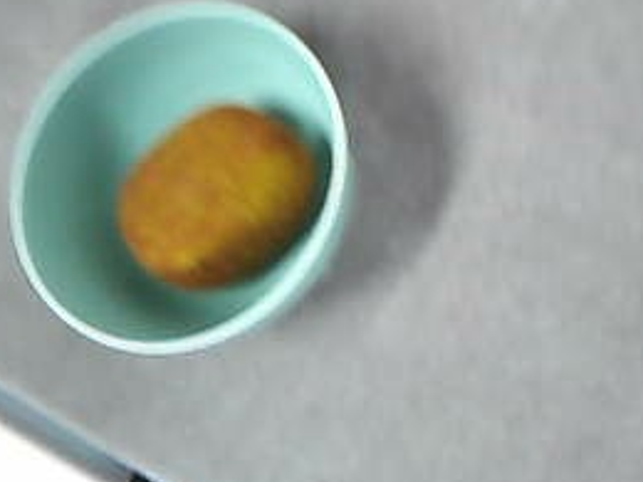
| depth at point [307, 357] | 39.8 centimetres |
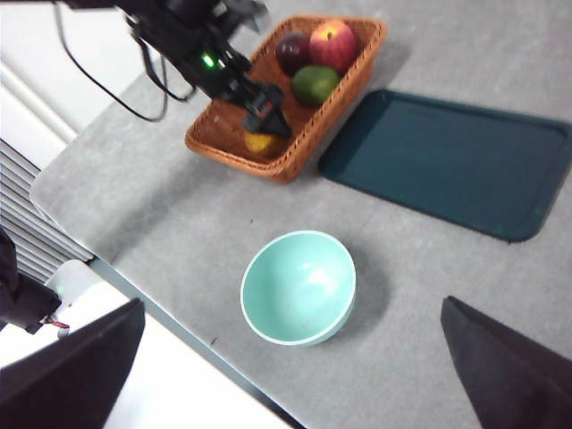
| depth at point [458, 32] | 59.6 centimetres |
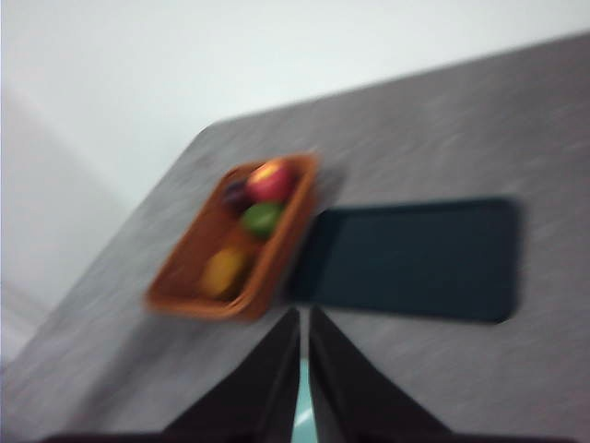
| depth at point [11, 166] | 129.2 centimetres |
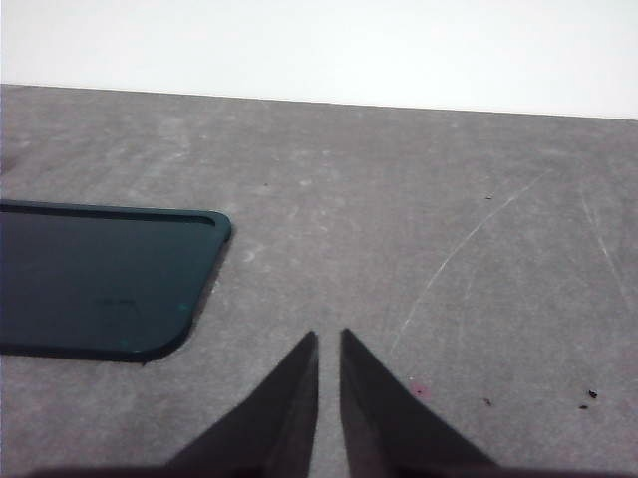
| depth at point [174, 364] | 26.1 centimetres |
